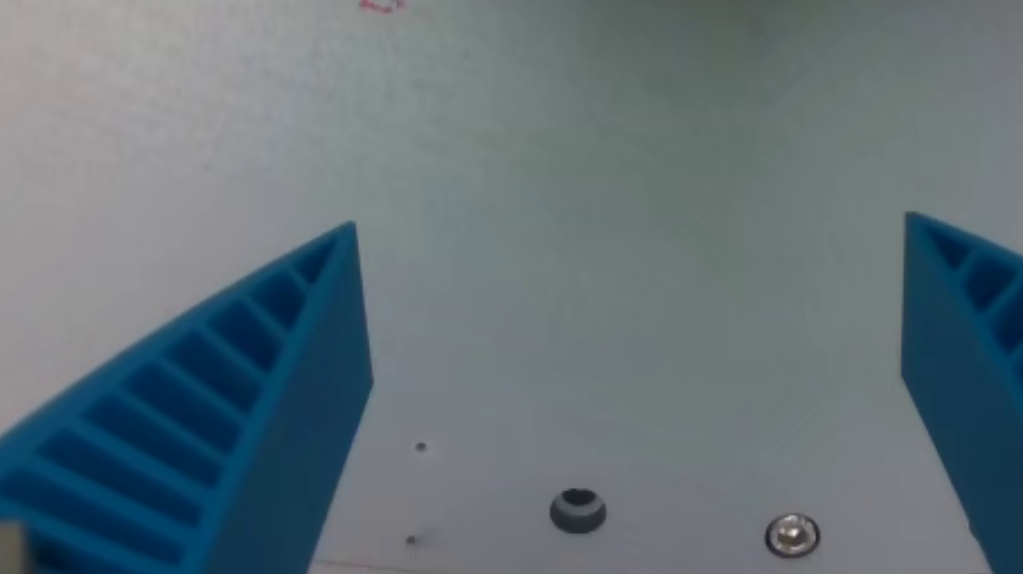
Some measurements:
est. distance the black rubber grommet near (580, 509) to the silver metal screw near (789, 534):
69 millimetres.
